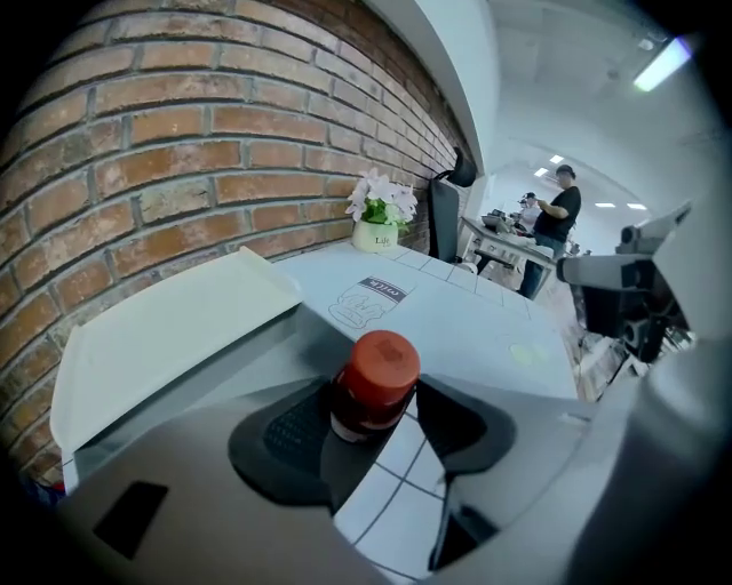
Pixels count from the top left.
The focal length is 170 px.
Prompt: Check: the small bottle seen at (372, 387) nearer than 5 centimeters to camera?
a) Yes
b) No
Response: b

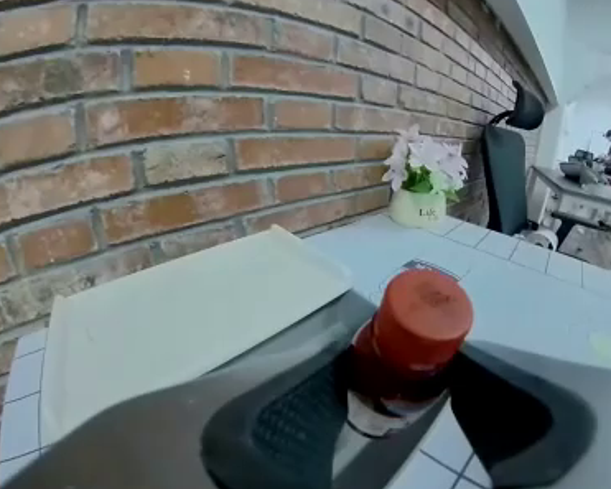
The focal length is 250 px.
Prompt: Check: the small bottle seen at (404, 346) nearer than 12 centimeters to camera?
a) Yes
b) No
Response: a

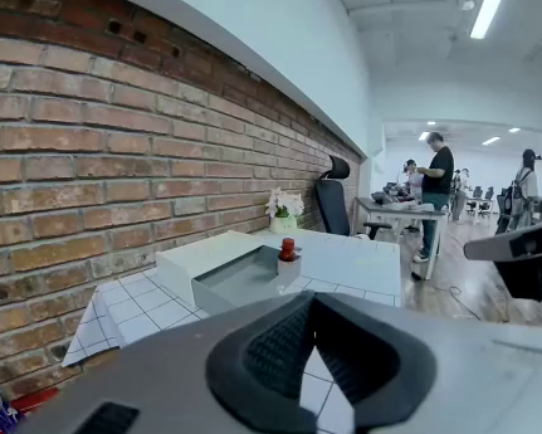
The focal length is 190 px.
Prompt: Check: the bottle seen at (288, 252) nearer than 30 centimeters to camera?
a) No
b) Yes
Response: a

